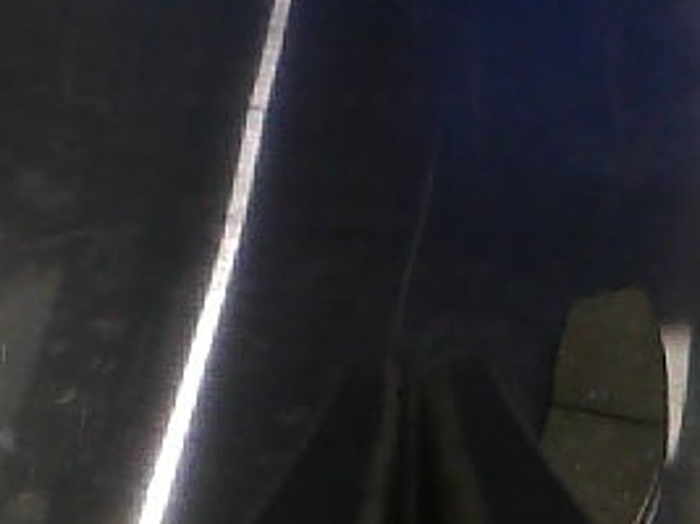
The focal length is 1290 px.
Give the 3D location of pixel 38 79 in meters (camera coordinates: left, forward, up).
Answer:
(0.116, 0.483, 0.068)

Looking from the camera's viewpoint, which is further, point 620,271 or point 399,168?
point 399,168

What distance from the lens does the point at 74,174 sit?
44.9 centimetres

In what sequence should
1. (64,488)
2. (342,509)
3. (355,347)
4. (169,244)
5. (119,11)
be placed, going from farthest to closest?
(119,11) > (169,244) > (355,347) > (64,488) > (342,509)

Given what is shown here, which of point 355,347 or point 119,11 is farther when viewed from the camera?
point 119,11

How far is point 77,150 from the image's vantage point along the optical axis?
45.7 cm

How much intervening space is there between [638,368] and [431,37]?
18.2cm

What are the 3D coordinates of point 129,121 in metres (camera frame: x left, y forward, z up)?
(0.079, 0.468, 0.051)

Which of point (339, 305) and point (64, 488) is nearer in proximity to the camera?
point (64, 488)

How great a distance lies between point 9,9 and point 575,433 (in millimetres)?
290

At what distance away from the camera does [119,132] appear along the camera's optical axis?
0.463 metres

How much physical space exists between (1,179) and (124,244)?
55 millimetres

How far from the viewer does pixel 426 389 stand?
109 mm

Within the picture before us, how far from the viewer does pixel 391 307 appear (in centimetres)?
40.9

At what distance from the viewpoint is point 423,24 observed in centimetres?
50.8

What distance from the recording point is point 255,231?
43.0 cm

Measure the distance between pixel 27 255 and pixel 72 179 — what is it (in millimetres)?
36

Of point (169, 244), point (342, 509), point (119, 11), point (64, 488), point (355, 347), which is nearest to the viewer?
point (342, 509)

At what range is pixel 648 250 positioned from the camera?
1.390 ft

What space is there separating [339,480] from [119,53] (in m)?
0.421

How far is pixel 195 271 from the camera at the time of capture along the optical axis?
418 mm

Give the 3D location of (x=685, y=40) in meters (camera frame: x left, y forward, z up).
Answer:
(-0.133, 0.502, 0.088)

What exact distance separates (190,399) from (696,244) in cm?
17.2
